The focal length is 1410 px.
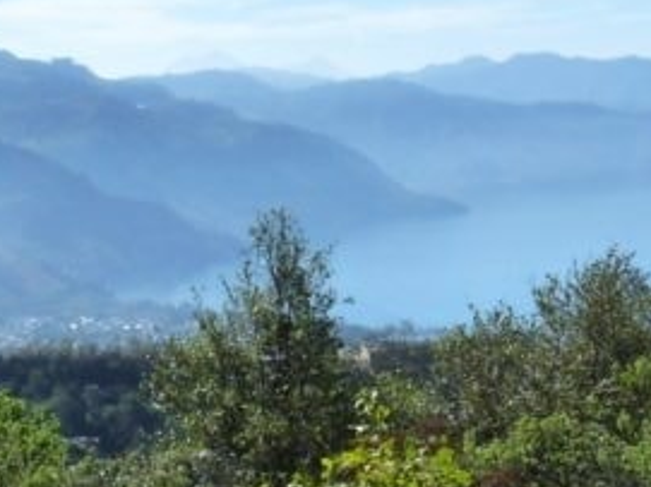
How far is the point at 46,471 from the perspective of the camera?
10173 millimetres

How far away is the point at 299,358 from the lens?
1891 centimetres

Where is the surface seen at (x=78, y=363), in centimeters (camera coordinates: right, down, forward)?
(-903, 443, 5128)

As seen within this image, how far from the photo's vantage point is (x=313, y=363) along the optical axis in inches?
745

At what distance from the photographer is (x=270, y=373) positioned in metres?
18.8

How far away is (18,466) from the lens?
33.5ft

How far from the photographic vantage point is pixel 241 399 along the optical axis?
61.5 ft

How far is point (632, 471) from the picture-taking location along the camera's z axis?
1777cm

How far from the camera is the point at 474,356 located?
27107mm

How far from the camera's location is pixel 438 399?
27.1 meters

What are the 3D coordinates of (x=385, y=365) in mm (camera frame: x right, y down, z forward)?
(1245, 2723, 32271)

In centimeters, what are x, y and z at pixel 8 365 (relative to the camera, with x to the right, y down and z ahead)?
(-1202, 470, 5281)

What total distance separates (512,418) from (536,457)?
14.9ft
